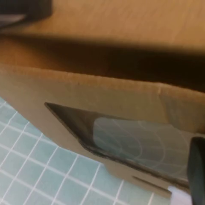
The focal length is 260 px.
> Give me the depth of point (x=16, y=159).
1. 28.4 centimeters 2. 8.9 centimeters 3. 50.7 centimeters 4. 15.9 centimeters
3.
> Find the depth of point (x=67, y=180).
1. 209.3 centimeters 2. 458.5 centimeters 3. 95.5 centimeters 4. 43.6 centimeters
4.
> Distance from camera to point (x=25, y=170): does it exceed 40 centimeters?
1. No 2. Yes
2.
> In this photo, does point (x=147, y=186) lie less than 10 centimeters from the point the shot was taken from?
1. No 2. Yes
1.
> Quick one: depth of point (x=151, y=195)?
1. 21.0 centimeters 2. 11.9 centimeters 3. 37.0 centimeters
3.
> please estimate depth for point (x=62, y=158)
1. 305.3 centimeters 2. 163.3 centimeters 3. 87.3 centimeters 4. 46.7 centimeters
4.
